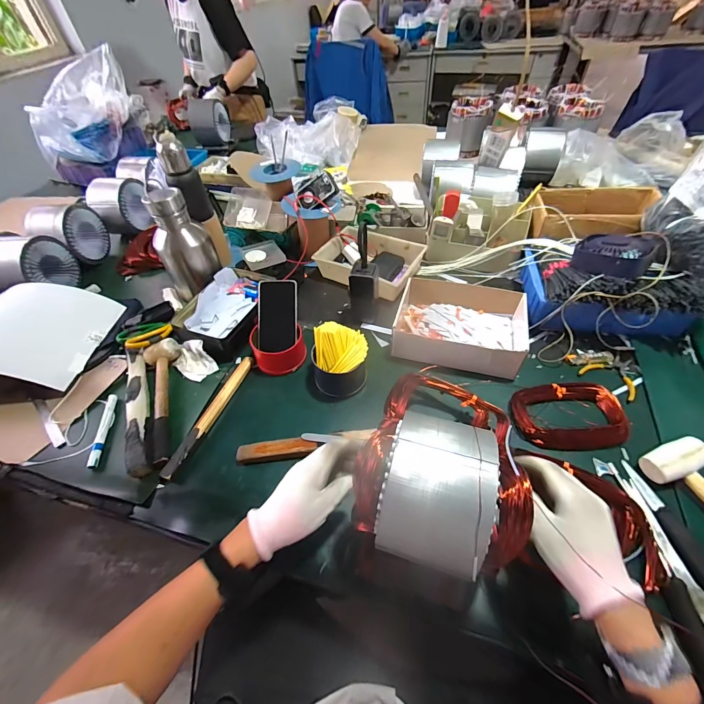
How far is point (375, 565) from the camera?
43.6 cm

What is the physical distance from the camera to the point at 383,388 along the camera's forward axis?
64.2 cm

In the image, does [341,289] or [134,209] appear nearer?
[341,289]

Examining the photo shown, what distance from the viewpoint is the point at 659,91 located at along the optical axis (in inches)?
68.65

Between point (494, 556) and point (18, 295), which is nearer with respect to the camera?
point (494, 556)

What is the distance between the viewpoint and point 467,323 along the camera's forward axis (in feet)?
2.355

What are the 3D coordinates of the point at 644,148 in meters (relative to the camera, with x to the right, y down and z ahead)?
(0.982, -0.684, 1.132)

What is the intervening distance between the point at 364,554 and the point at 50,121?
1562 millimetres

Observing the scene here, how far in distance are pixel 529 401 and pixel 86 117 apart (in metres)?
1.725

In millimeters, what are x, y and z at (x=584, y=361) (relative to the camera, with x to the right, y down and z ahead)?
(454, 18, 658)

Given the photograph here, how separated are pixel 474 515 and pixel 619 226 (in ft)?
2.560

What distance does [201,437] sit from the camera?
590 mm

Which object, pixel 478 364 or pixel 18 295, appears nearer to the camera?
pixel 478 364

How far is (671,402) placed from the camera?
1.938 ft

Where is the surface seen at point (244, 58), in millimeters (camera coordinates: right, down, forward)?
(-498, -1360, 1566)

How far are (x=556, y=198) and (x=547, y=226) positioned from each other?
0.390ft

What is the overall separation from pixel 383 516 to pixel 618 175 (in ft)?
4.524

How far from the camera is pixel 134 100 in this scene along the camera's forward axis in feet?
4.113

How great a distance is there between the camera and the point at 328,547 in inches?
18.67

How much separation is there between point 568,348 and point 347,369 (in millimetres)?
446

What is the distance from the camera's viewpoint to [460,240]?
0.872m

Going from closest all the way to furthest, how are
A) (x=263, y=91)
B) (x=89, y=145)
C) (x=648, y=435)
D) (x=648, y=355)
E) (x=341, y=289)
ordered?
(x=648, y=435), (x=648, y=355), (x=341, y=289), (x=89, y=145), (x=263, y=91)

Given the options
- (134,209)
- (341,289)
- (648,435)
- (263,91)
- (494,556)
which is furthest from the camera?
(263,91)
